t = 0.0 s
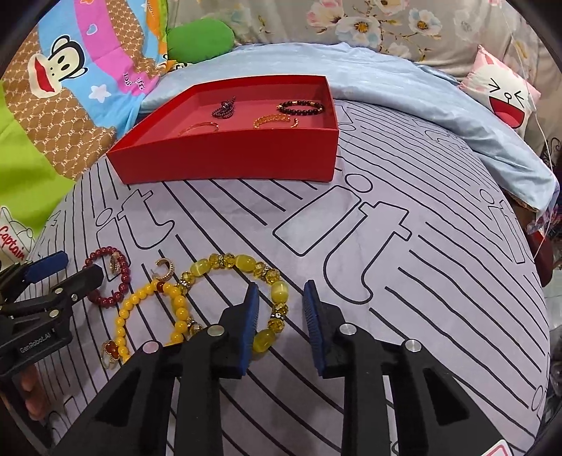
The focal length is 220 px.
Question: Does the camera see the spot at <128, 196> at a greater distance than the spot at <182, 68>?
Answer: no

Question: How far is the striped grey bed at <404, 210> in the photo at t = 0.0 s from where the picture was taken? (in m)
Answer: 0.161 metres or so.

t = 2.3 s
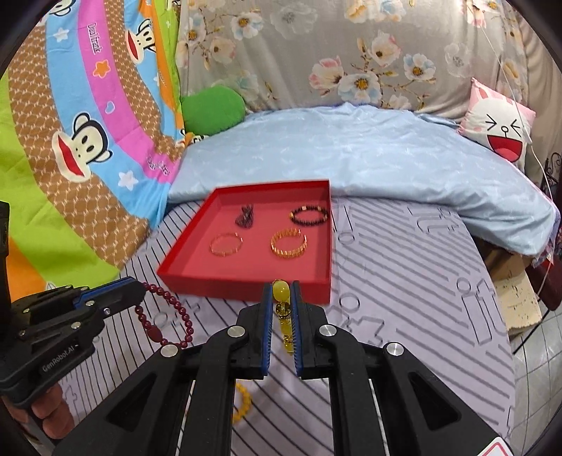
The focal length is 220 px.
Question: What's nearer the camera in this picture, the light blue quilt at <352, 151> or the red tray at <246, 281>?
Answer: The red tray is closer to the camera.

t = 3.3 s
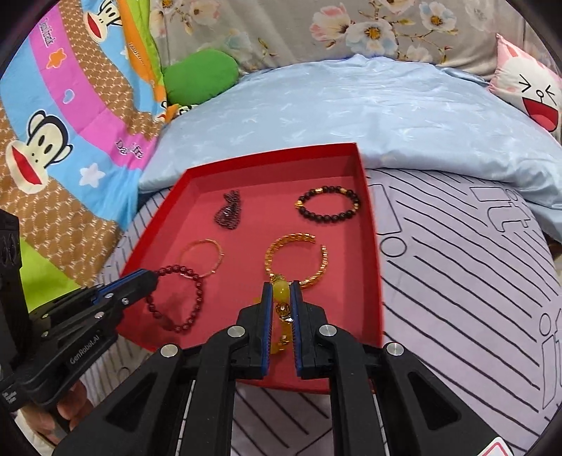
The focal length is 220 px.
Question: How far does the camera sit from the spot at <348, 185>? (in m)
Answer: Its depth is about 0.246 metres.

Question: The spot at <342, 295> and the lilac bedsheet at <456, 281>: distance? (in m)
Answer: About 0.107 metres apart.

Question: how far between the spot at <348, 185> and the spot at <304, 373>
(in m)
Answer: roughly 0.222 metres

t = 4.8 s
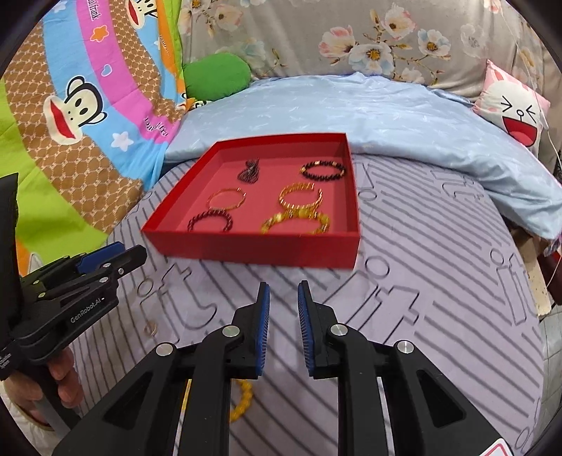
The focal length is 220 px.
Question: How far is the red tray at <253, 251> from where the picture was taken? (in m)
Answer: It's roughly 0.206 metres from the lens.

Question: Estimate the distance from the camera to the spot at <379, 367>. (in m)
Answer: That's 0.062 metres.

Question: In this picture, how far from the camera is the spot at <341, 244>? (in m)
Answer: Its depth is about 0.177 metres.

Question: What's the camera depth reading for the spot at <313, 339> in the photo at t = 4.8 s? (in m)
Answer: Approximately 0.076 metres.

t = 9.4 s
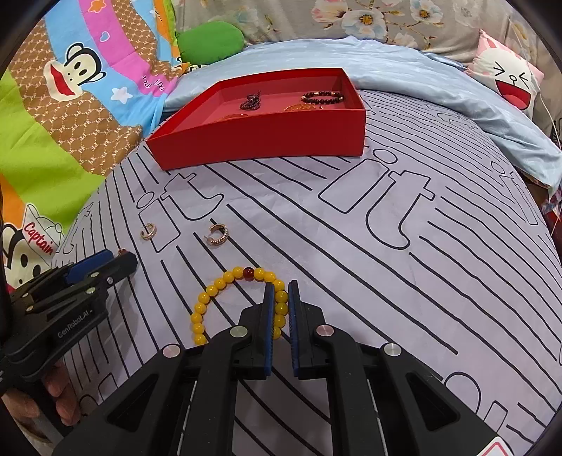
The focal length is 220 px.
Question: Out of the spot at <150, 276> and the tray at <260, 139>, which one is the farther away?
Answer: The tray at <260, 139>, I'd say.

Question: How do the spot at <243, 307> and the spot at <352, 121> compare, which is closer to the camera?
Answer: The spot at <243, 307> is nearer the lens.

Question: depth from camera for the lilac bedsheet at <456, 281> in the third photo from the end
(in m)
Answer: About 0.141 metres from the camera.

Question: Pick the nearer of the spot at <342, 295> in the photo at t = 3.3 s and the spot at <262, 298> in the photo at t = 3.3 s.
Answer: The spot at <262, 298> in the photo at t = 3.3 s sits closer.

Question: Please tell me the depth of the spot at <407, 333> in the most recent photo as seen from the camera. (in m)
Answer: Maybe 0.101 metres.

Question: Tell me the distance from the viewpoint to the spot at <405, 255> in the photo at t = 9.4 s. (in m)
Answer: About 0.129 metres.

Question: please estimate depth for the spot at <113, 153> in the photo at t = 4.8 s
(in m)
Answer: Around 0.371 metres.

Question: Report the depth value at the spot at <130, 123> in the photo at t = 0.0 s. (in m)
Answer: About 0.350 metres from the camera.

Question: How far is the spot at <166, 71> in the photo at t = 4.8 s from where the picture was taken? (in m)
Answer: Approximately 0.562 metres.

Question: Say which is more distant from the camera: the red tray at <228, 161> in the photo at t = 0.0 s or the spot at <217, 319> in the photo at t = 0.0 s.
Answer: It's the red tray at <228, 161> in the photo at t = 0.0 s.

